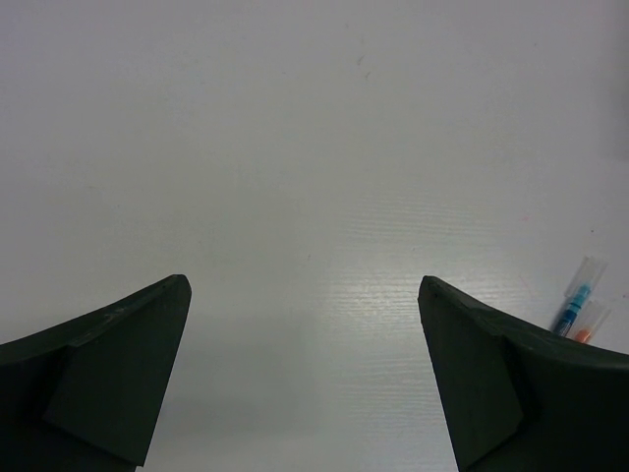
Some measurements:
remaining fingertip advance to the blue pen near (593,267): 10.9 centimeters
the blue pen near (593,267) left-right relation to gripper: right
